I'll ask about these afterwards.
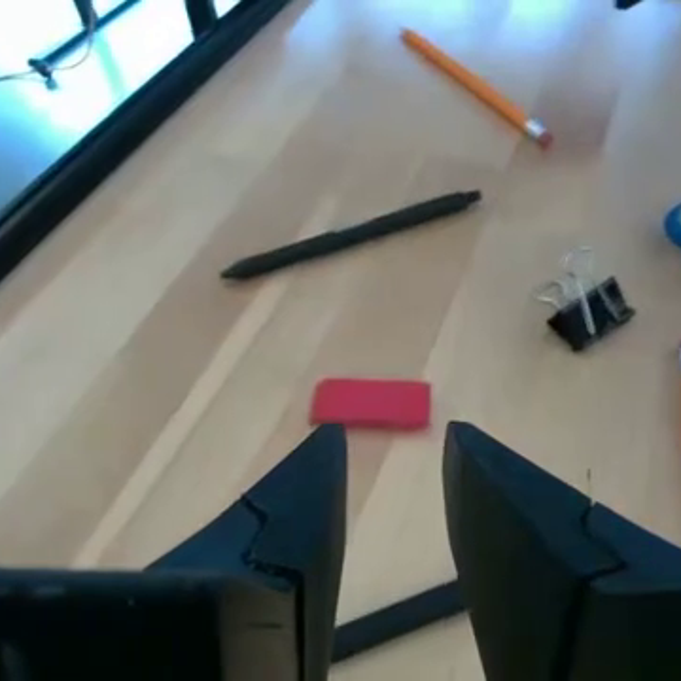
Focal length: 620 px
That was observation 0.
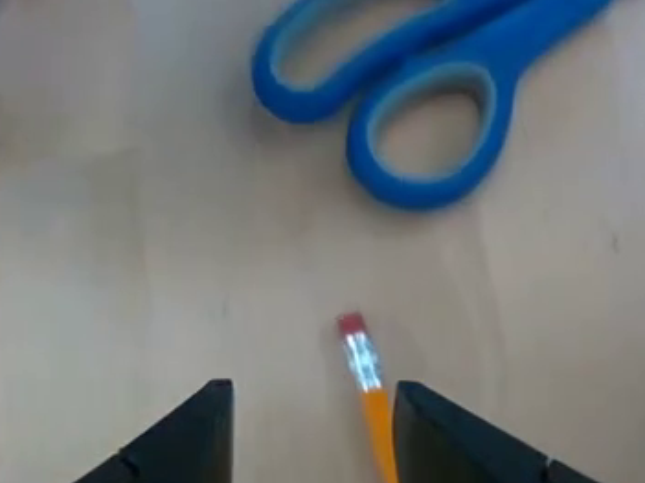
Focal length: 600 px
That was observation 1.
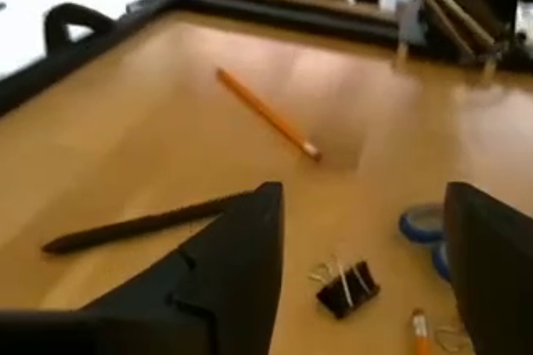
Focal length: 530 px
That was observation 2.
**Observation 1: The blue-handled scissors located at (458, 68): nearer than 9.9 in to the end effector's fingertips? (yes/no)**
Yes.

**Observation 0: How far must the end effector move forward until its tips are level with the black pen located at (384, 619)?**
2.3 in in the pointing direction.

